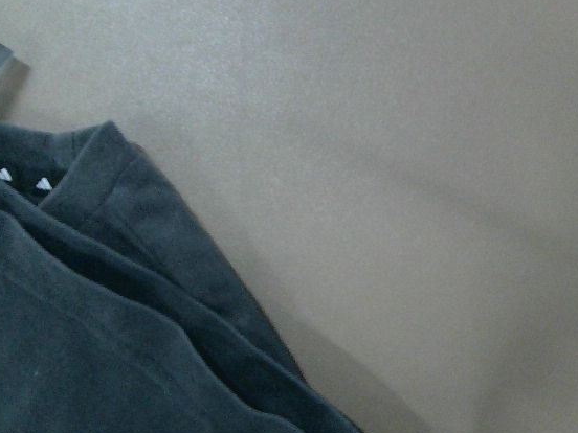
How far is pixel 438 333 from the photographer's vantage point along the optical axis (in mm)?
147

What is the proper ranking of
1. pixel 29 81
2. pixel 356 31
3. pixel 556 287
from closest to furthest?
pixel 556 287 < pixel 356 31 < pixel 29 81

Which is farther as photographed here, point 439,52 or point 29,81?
point 29,81

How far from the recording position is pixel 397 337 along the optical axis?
0.491 feet

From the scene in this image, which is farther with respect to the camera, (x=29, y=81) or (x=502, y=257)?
(x=29, y=81)

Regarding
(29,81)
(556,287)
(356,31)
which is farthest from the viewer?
(29,81)

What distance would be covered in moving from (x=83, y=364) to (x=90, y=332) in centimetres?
1.1

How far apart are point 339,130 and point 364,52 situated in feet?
0.091

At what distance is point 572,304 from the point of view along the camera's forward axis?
141mm

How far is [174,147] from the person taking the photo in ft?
0.563

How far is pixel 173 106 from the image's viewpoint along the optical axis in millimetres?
173

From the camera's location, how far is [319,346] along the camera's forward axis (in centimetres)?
15.4

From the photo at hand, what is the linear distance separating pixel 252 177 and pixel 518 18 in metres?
0.101

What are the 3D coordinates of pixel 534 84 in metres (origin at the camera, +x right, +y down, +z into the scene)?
(0.077, -0.042, 0.149)

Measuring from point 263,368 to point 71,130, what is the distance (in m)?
0.111

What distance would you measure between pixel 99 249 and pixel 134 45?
0.077 meters

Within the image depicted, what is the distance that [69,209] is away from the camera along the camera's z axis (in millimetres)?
161

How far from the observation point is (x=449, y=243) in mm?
149

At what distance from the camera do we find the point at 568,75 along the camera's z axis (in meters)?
0.148

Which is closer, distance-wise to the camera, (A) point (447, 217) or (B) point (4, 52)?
(A) point (447, 217)

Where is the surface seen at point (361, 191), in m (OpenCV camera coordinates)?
(0.024, -0.008, 0.157)

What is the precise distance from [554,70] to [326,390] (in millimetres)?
124

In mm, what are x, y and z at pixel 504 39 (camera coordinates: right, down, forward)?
(69, -57, 153)
